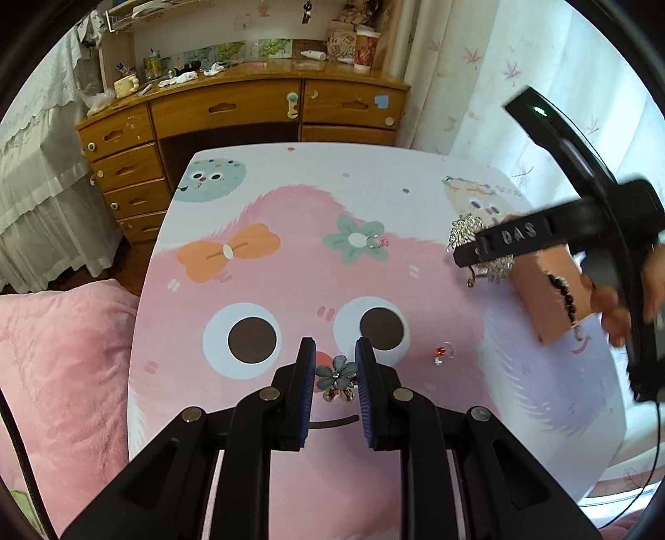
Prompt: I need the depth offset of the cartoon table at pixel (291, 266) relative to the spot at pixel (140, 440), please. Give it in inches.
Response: About 4.4 inches further away.

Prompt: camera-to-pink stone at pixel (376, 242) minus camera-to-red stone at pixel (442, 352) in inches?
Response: Roughly 2.6 inches farther from the camera.

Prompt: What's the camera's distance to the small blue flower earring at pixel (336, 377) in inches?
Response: Depth: 4.6 inches.

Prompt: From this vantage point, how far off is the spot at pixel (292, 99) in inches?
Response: It's 24.6 inches away.

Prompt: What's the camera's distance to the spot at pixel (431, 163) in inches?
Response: It's 16.3 inches away.

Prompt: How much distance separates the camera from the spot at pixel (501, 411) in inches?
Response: 7.1 inches or so.

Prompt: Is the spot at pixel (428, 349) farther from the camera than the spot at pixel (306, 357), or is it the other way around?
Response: The spot at pixel (428, 349).

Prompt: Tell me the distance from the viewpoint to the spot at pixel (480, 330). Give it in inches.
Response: 9.0 inches.

